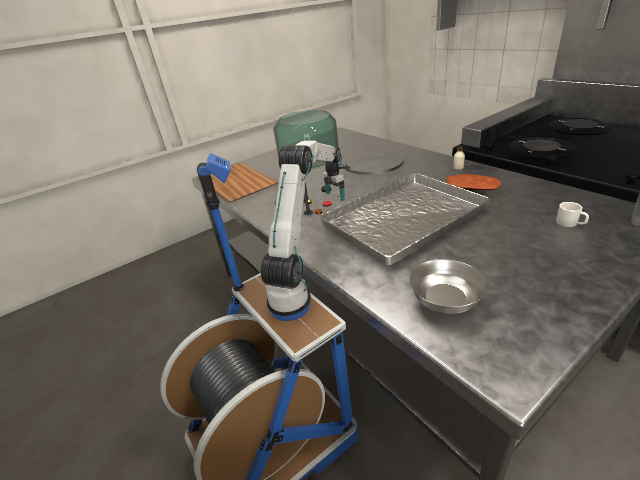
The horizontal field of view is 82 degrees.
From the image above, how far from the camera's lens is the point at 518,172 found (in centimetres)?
219.9

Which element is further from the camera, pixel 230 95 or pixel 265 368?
pixel 230 95

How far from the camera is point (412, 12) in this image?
3.868 meters

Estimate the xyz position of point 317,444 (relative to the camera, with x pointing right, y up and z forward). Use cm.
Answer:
(-1.2, -94.8, 170.5)

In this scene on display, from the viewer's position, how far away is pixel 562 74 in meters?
2.815

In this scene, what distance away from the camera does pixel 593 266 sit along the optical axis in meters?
1.400

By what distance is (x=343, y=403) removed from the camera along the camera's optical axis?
162.0 cm

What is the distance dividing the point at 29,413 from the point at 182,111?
2481 millimetres

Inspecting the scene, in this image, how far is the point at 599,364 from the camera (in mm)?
2043

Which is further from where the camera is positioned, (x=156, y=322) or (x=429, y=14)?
(x=429, y=14)

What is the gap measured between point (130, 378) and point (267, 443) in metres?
1.388

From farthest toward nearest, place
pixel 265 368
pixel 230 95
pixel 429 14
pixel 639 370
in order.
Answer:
pixel 429 14
pixel 230 95
pixel 639 370
pixel 265 368

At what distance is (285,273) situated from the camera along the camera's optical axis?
133.6 cm

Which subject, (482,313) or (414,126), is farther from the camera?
(414,126)

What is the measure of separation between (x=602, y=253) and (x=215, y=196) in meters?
1.533

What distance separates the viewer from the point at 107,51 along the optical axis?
9.135 ft

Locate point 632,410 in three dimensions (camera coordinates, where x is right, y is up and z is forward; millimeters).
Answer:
(1543, -842, 1816)

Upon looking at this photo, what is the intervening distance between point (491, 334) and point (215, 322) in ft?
3.572

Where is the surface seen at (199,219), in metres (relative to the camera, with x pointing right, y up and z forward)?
(-1.231, 0.209, 3.755)

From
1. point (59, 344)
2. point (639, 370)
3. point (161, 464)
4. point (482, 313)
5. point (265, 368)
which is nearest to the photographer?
point (482, 313)

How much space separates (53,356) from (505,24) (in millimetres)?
4450

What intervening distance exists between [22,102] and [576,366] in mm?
3509

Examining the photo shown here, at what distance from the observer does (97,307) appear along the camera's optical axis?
2981 mm
